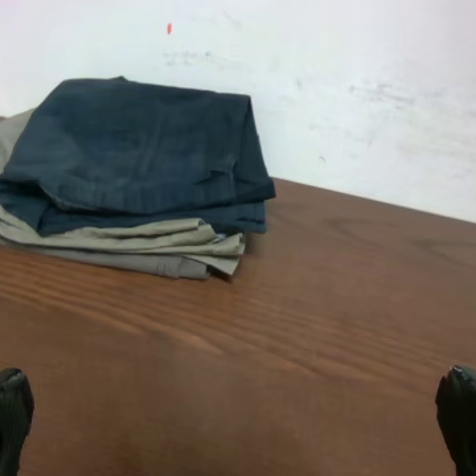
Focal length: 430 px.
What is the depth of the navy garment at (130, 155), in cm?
43.7
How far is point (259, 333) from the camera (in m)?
0.34
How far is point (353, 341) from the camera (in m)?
0.35
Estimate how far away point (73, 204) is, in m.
0.35
